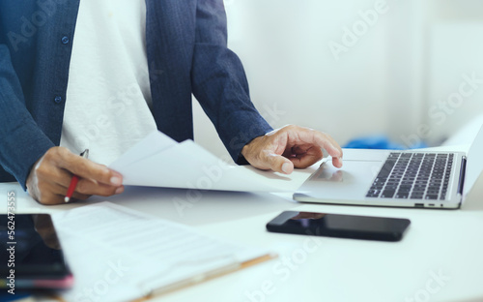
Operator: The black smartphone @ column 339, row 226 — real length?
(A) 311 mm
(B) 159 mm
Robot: B
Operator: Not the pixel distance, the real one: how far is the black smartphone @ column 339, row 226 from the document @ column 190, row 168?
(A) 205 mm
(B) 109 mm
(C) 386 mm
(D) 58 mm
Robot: A
